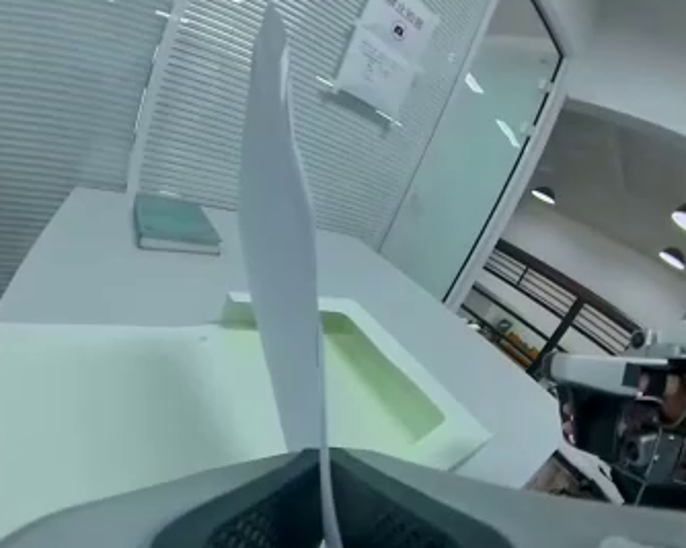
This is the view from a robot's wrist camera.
1. In the actual world, pixel (99, 118) is how far from pixel (491, 230)? Measure in metres. Digits only.
2.225
2. Please verify whether the lens is less than 0.57 m from pixel (226, 76). (Y/N)
N
3. Looking at this photo, what's the depth of pixel (268, 399)? Measure in metres. Digits only.
0.344
4. If you measured straight from pixel (268, 399) to pixel (226, 76) with a ruler, what would you get? Measure in metres. Digits only.
0.912
5. Let me know the depth of pixel (491, 230). Measure in metres. Digits only.
2.087
